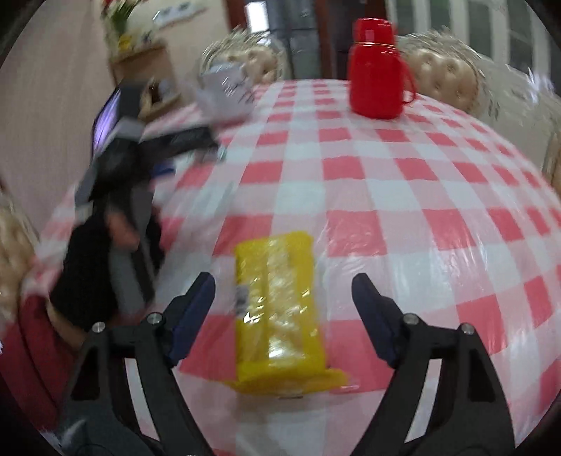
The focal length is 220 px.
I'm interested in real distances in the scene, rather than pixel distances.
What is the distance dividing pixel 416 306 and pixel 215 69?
1.692 ft

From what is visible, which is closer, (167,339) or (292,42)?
(167,339)

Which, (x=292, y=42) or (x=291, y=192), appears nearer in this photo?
(x=291, y=192)

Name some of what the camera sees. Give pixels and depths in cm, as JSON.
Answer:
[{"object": "yellow pack", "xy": [280, 309], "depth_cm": 10.6}]

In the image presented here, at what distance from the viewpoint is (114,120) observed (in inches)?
4.81

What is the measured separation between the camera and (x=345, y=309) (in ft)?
0.472

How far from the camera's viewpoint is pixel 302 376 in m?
0.080

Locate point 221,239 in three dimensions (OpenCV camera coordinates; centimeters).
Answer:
(-6.2, 1.9, 20.9)

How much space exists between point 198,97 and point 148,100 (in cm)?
77.6

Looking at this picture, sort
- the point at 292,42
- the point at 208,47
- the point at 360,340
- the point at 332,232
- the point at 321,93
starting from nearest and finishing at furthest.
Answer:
the point at 360,340, the point at 332,232, the point at 321,93, the point at 208,47, the point at 292,42

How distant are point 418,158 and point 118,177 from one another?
1.175 feet

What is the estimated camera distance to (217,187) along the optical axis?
0.897ft

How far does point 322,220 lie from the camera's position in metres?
0.208

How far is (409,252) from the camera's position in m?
0.167

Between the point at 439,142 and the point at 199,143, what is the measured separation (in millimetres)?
393

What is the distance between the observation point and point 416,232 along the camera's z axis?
0.180m

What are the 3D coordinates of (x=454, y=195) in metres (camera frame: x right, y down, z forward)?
(0.216, -0.031, 0.205)

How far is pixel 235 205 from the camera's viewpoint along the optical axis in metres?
0.243
